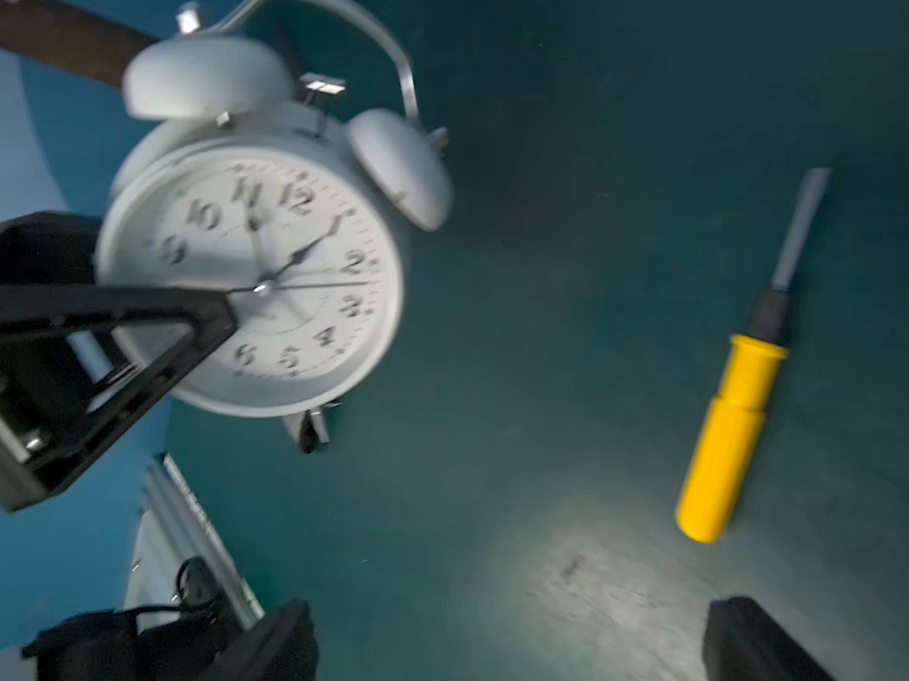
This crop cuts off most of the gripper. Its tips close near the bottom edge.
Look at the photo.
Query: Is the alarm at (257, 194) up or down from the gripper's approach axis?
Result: up
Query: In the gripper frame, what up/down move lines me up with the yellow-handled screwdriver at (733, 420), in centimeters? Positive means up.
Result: -2.8
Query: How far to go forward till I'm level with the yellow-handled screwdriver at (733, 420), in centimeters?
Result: 10.8
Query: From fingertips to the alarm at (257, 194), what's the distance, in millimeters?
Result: 166
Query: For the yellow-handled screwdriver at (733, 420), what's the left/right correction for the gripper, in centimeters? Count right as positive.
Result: 9.1
